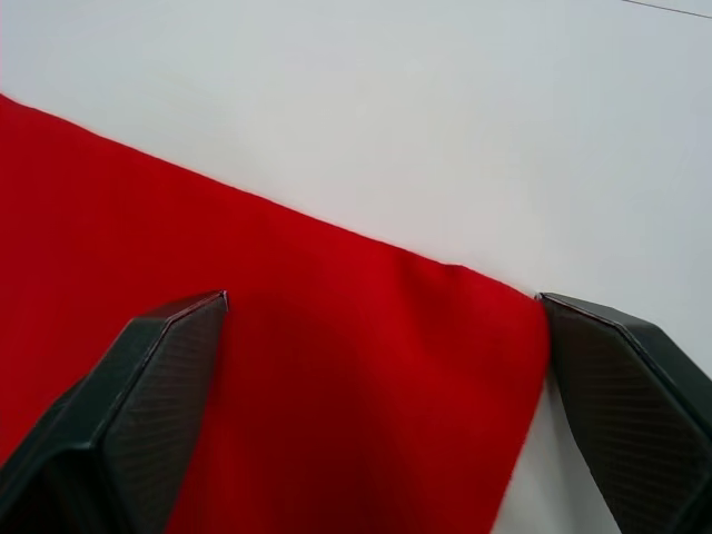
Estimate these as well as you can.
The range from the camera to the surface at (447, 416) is 3.4 inches.
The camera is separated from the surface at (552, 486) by 3.4 inches.
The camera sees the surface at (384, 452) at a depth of 3.3 inches.
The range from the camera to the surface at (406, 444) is 3.3 inches.
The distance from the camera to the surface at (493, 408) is 3.4 inches.
